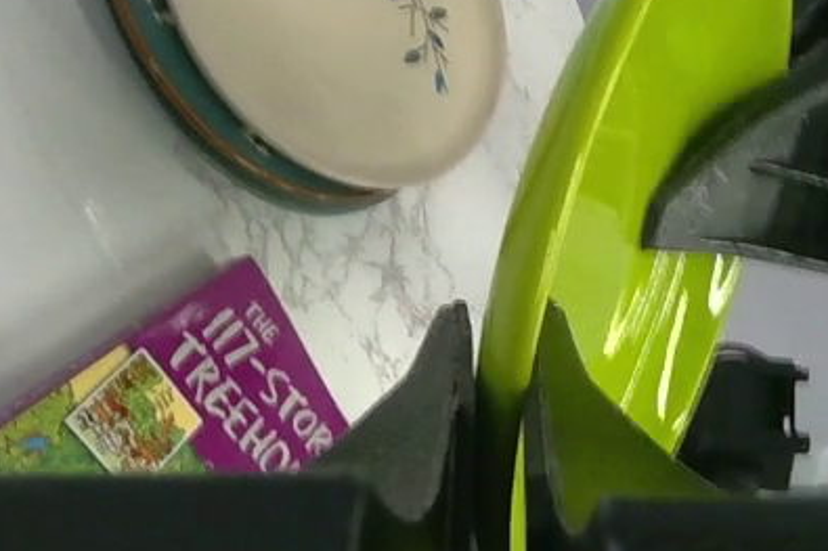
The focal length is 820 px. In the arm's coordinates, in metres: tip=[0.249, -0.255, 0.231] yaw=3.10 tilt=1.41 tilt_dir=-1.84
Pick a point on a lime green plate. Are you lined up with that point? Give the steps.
Lime green plate: pixel (688, 30)
Going straight down, the gripper lands at: (5, 434)
Gap right in the image ≈ 0.023 m
Gap up in the image ≈ 0.065 m
Image right, in the arm's axes = (cos(yaw), sin(yaw)) = (cos(3.10), sin(3.10)) = (-0.999, 0.042)
Image up, in the arm's axes = (-sin(yaw), cos(yaw)) = (-0.042, -0.999)
Move = gap right * image right + gap up * image up = 0.023 * (-0.999, 0.042) + 0.065 * (-0.042, -0.999) = (-0.026, -0.064) m
Goal = tip + move = (0.249, -0.255) + (-0.026, -0.064) = (0.223, -0.319) m
Distance to move = sqrt((-0.026)^2 + (-0.064)^2) = 0.069 m
Lined up (within 0.02 m)? 0.069 >= 0.02, so no
